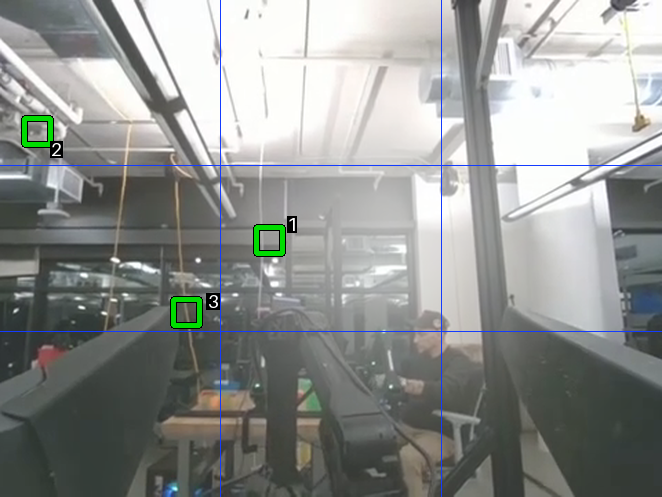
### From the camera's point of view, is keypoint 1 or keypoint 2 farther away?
Keypoint 1.

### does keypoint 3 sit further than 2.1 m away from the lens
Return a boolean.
True

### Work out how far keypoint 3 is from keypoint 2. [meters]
2.21 m.

